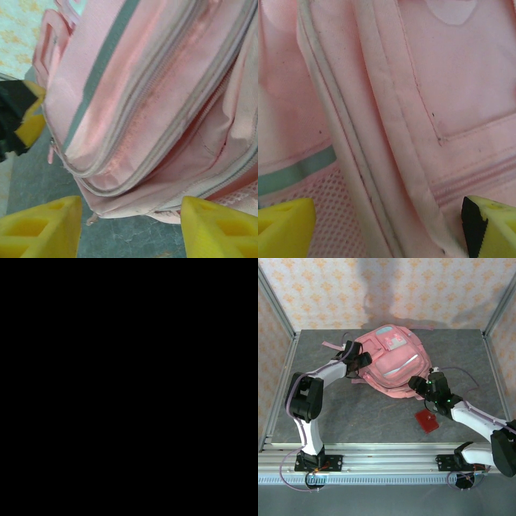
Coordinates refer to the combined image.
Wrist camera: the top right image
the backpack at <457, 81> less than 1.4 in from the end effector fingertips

no

